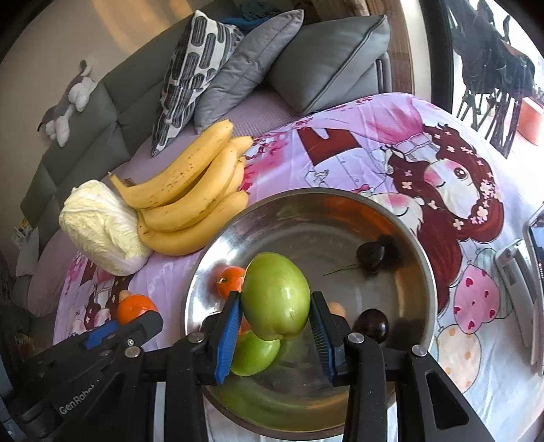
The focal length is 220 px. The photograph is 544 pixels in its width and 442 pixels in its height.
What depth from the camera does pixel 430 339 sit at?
4.23 inches

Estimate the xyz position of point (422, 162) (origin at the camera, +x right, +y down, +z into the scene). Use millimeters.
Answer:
(195, -81, 228)

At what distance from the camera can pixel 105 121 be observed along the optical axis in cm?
82.7

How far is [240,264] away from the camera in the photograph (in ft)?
0.792

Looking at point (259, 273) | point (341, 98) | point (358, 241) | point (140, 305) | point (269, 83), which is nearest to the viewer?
point (259, 273)

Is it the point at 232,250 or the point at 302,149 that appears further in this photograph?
the point at 302,149

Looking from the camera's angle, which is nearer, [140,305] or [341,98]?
[140,305]

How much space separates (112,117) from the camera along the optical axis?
0.839 m

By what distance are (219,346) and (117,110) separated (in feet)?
4.266

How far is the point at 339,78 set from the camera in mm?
356

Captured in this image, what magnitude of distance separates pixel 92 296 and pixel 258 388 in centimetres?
40.2

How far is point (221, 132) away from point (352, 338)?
0.262 metres

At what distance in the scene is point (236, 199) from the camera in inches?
11.44

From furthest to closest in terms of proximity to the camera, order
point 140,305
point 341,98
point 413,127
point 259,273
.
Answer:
point 341,98
point 413,127
point 140,305
point 259,273

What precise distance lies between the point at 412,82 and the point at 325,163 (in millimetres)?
500

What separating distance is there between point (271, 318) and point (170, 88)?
1.828 ft

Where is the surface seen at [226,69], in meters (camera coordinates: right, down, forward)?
(-0.113, -0.388, 0.446)

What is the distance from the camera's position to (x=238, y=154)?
0.301m

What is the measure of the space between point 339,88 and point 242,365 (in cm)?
48.7

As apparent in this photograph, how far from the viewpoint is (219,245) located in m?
0.237

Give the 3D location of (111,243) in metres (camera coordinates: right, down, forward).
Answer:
(-0.221, 0.026, 0.238)

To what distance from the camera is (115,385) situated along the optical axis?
0.139 feet

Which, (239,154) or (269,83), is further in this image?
(269,83)
